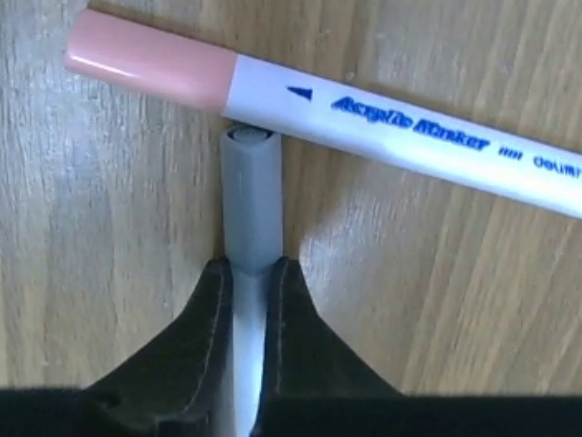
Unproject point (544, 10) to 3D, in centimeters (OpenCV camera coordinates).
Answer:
(4.9, -4.0, 12.5)

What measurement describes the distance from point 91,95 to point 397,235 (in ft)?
0.242

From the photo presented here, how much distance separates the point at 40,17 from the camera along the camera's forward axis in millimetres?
120

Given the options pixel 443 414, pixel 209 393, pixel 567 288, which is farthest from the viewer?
pixel 567 288

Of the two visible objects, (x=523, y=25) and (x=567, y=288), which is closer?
(x=523, y=25)

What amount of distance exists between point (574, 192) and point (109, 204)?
0.099 m

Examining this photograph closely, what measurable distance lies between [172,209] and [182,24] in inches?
1.62

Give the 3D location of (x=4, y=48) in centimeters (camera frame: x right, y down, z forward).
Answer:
(-5.5, -3.3, 12.3)

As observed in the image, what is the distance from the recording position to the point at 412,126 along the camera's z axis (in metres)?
0.127

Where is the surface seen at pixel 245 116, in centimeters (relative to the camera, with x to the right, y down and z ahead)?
(-0.9, -2.0, 12.4)

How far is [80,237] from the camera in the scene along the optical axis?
0.146m

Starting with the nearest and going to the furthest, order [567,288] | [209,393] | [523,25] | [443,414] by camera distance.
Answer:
[443,414], [209,393], [523,25], [567,288]

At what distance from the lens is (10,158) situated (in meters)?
0.135

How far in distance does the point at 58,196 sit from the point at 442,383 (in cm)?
10.9

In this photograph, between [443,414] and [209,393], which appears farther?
[209,393]

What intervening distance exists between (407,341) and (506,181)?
5.4 cm

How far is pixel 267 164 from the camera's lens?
0.426ft

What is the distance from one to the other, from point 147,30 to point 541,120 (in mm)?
83

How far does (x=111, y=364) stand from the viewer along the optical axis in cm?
16.6

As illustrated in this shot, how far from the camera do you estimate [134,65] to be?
120mm

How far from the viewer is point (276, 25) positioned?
4.86 inches

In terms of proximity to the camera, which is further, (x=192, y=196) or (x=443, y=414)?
(x=192, y=196)

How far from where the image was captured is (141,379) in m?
0.082
